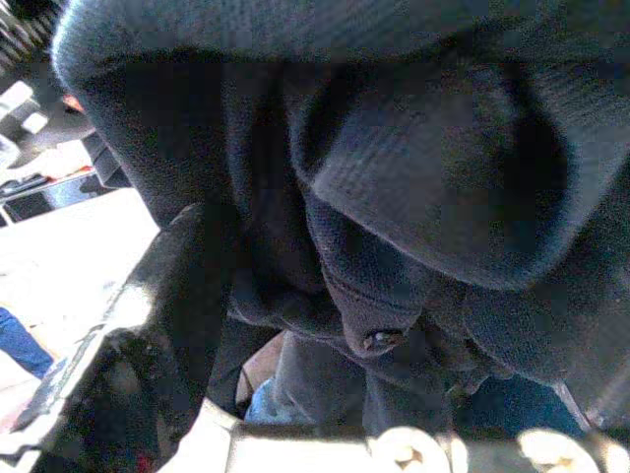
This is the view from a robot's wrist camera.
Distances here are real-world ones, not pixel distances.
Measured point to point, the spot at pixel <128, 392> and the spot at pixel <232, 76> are 2.0 in apart.
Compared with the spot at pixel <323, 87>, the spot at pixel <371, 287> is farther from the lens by 0.8 in.
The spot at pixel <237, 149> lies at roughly 2.9 in from the camera.
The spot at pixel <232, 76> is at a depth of 2.5 in.
